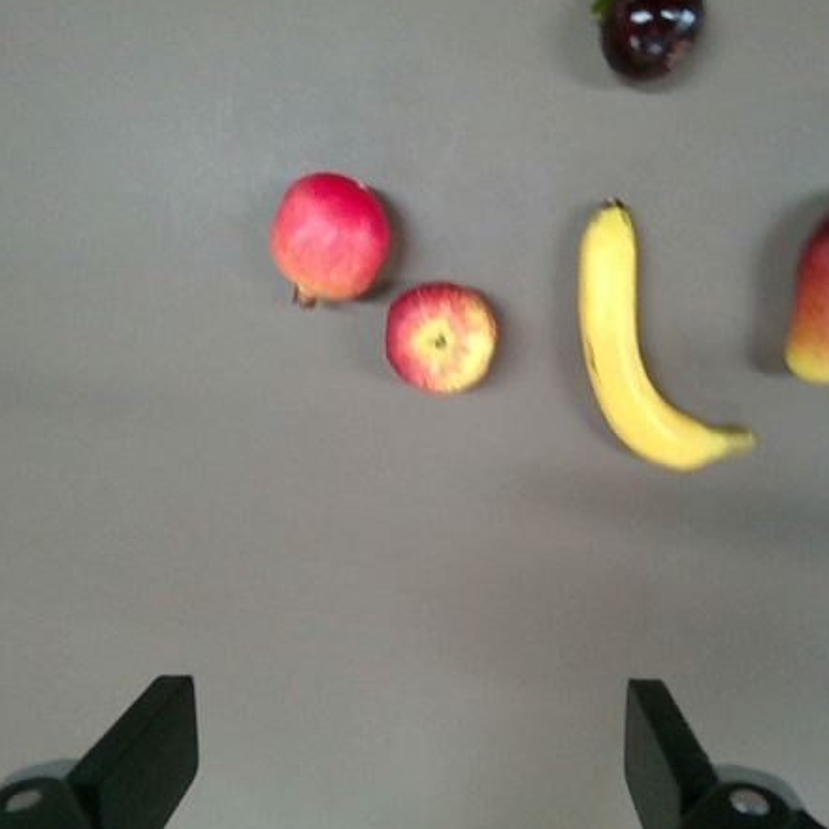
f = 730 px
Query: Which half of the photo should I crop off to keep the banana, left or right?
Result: left
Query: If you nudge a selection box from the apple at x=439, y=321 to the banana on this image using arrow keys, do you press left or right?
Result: right
